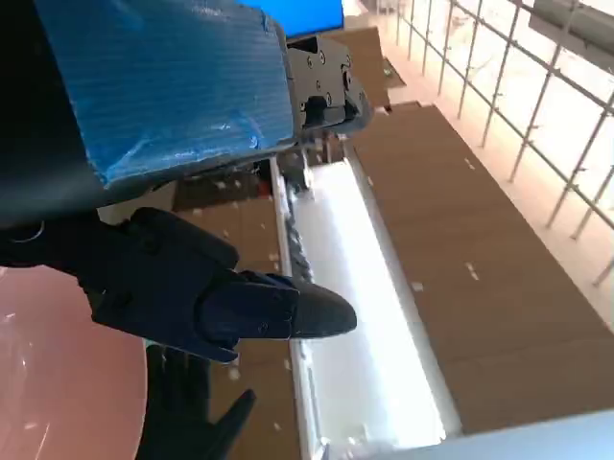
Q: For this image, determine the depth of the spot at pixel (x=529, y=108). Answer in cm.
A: Its depth is about 327.6 centimeters.
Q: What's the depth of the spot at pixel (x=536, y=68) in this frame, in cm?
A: 317.8 centimeters.
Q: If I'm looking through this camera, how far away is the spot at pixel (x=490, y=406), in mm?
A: 1688 millimeters.
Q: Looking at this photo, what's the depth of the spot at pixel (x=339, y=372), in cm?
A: The camera is 213.6 centimeters from the spot at pixel (x=339, y=372).
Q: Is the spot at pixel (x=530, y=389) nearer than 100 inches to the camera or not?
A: Yes.
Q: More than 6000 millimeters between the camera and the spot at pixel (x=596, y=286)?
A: No.
